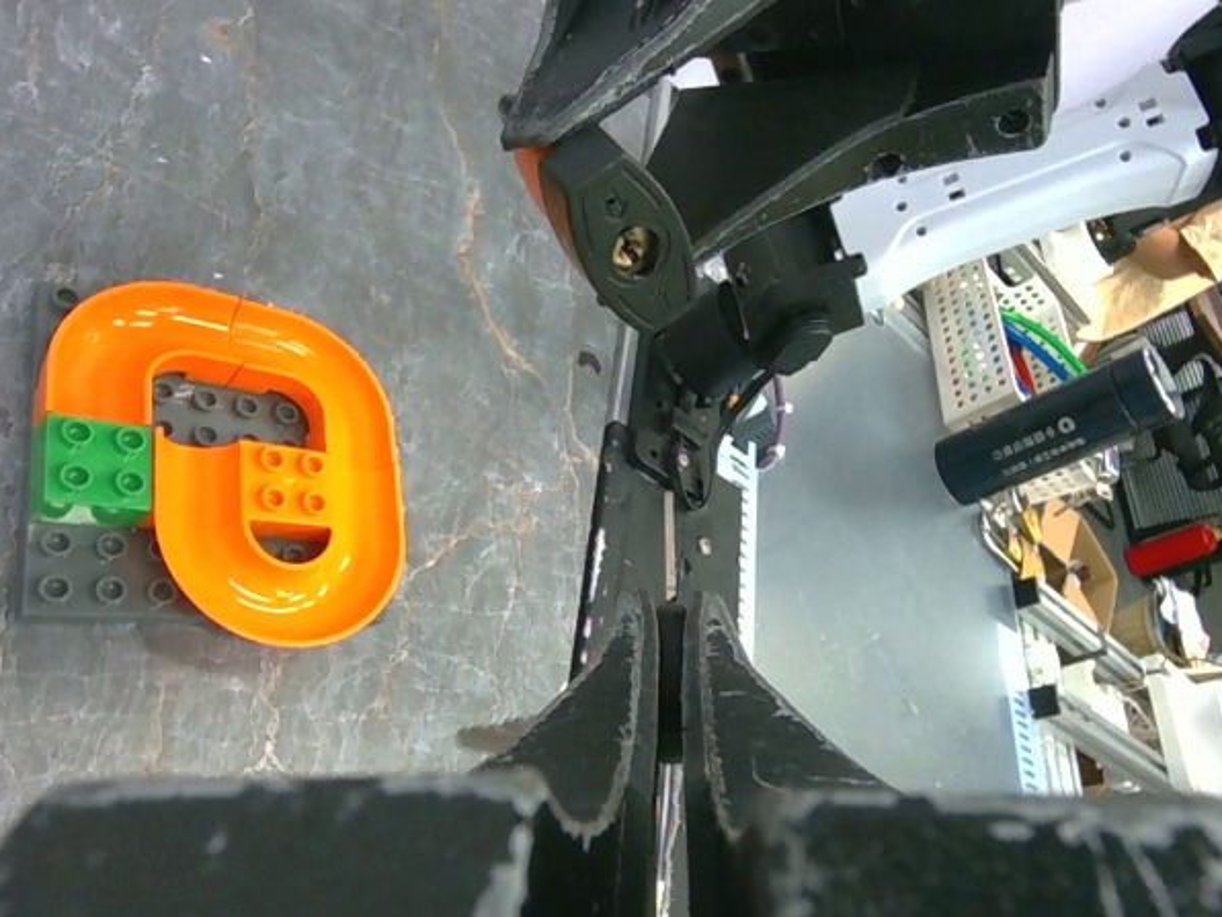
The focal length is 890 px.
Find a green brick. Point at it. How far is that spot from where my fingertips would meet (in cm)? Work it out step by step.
Where the fingertips would meet: at (672, 606), depth ≈ 14.9 cm
Green brick: at (87, 452), depth ≈ 29.2 cm
Forward = object depth - fingertip depth = 29.2 - 14.9 = 14.3 cm
Right of the fingertips ≈ -19.7 cm
Down from the fingertips ≈ -3.3 cm
Distance = √(forward² + right² + down²) = √(14.3² + (-19.7)² + (-3.3)²) = 24.6 cm
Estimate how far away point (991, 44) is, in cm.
21.8
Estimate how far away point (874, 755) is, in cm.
60.1
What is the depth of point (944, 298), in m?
0.99
